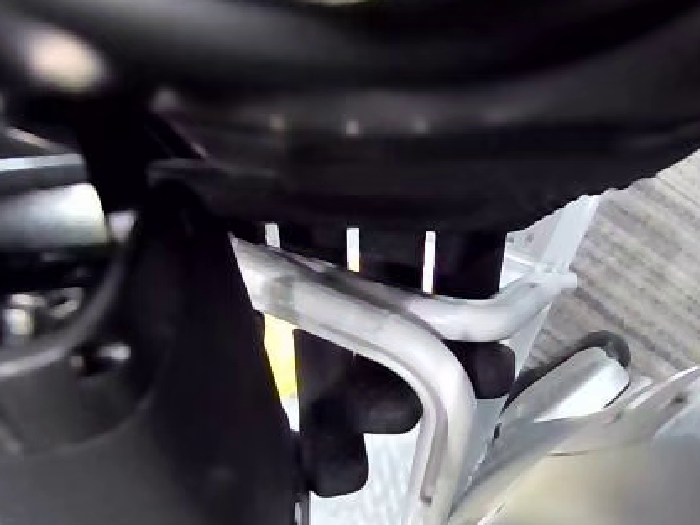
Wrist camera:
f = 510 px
The basket handle at (415, 326) sits 8.6 centimeters from the camera.
The point at (628, 220) is at a depth of 51.4 centimeters.
Of the point at (316, 314) and the point at (699, 188), the shallower in depth is the point at (316, 314).
